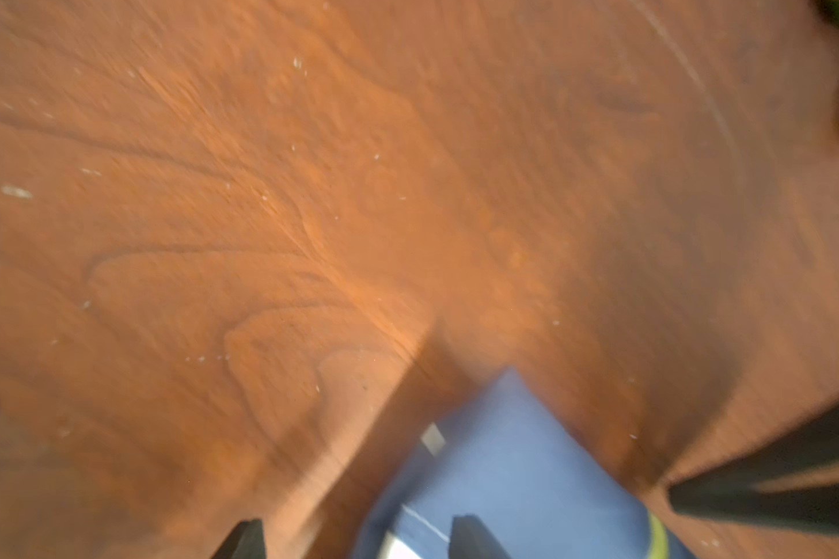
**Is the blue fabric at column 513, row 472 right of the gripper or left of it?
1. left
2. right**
2.

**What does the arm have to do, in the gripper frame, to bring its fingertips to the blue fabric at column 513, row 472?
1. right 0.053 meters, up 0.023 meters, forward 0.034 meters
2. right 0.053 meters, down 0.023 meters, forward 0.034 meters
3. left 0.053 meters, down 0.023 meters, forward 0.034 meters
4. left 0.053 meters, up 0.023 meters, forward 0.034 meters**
2.

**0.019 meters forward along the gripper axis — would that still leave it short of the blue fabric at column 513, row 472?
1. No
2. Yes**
2.

